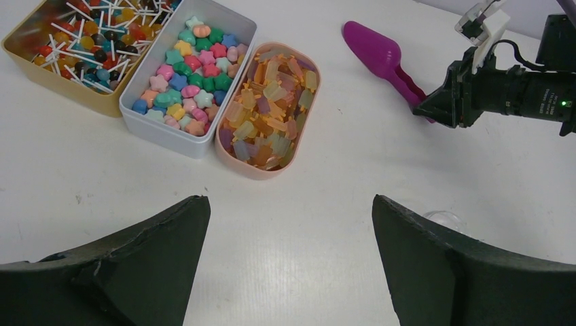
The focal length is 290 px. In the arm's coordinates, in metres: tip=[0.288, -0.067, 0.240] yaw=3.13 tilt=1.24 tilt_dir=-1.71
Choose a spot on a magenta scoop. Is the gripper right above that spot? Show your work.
Magenta scoop: pixel (375, 49)
Spot straight below the gripper: (229, 244)
Error right in the picture ≈ 0.210 m
Error up in the picture ≈ 0.323 m
Picture right, in the arm's axes = (cos(yaw), sin(yaw)) = (cos(3.13), sin(3.13)) = (-1.000, 0.012)
Picture up, in the arm's axes = (-sin(yaw), cos(yaw)) = (-0.012, -1.000)
Move = error right × picture right + error up × picture up = 0.210 × (-1.000, 0.012) + 0.323 × (-0.012, -1.000) = (-0.214, -0.320) m
New position = tip + move = (0.288, -0.067) + (-0.214, -0.320) = (0.074, -0.387) m
Length of the move = √((-0.214)² + (-0.320)²) = 0.385 m
Lined up (within 0.02 m)? 0.385 ≥ 0.02, so no
